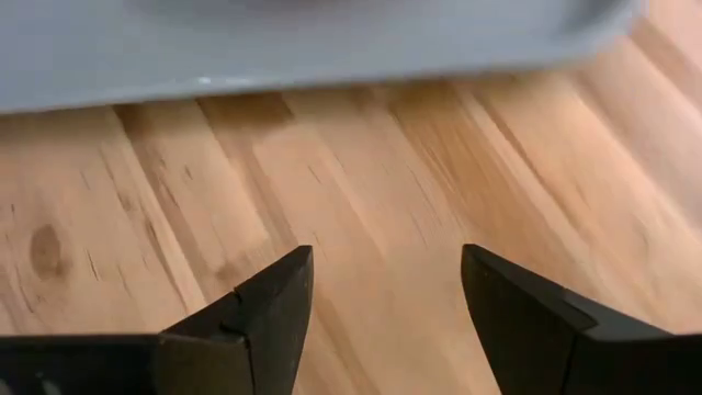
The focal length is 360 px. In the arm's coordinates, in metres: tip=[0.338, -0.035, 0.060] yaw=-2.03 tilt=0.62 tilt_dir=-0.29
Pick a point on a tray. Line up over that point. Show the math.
Tray: pixel (330, 45)
Where the gripper would land: (393, 271)
Error right in the image ≈ -0.033 m
Error up in the image ≈ 0.127 m
Image right, in the arm's axes = (cos(yaw), sin(yaw)) = (cos(-2.03), sin(-2.03)) = (-0.443, -0.896)
Image up, in the arm's axes = (-sin(yaw), cos(yaw)) = (0.896, -0.443)
Move = error right × image right + error up × image up = -0.033 × (-0.443, -0.896) + 0.127 × (0.896, -0.443) = (0.128, -0.027) m
New position = tip + move = (0.338, -0.035) + (0.128, -0.027) = (0.466, -0.062) m
Distance to move = √(0.128² + (-0.027)²) = 0.131 m
Lined up already (within 0.02 m)? 0.131 ≥ 0.02, so no
